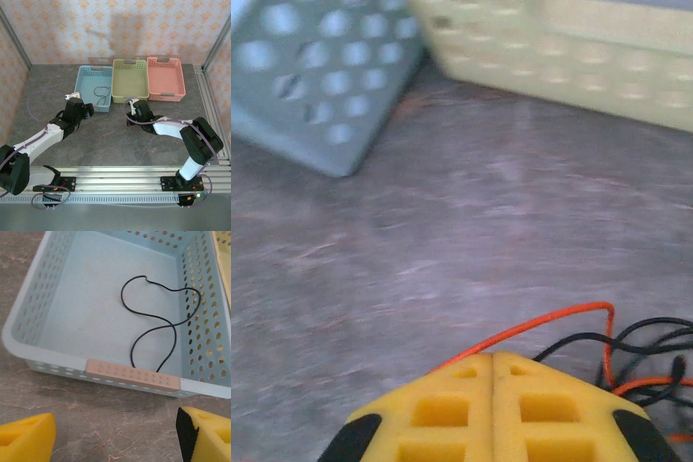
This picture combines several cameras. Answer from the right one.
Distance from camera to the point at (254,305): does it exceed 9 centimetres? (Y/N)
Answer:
Y
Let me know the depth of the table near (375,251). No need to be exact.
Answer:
around 17 centimetres
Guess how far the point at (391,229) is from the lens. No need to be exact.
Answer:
around 17 centimetres
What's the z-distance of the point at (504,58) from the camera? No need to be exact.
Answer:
around 15 centimetres
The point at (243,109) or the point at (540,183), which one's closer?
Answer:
the point at (243,109)
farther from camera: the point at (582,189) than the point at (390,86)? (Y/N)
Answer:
N
